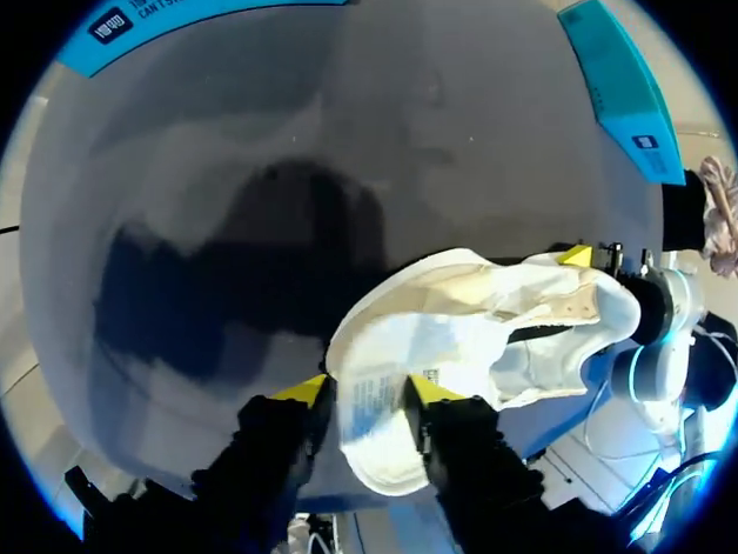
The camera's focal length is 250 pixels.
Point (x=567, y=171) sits 0.211 meters from the camera.
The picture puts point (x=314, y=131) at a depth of 0.158 meters.
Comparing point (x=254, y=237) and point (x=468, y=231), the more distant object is point (x=468, y=231).
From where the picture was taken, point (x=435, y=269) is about 0.177 meters away.
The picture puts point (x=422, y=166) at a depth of 0.179 meters.
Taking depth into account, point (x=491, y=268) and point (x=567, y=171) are 0.203 meters apart.
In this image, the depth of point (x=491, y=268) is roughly 0.164 meters.
